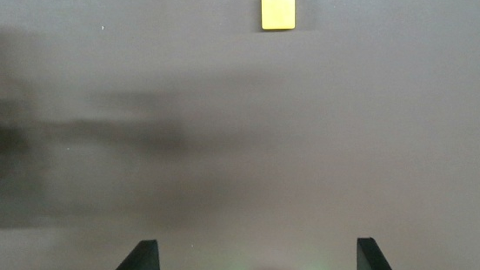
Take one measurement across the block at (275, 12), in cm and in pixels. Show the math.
Physical size: about 5.4 cm
Opposite edges: (260, 12), (296, 12)
Apparent size = 296 - 260 = 36 px
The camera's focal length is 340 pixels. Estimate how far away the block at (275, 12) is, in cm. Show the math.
Distance = focal length * physical size / apparent size = 340 * 5.4 / 36 = 51.0 cm
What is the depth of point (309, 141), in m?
0.611
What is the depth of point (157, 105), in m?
0.597
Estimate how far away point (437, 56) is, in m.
0.561
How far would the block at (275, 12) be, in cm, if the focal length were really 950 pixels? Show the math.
Distance = focal length * physical size / apparent size = 950 * 5.4 / 36 = 142.5 cm
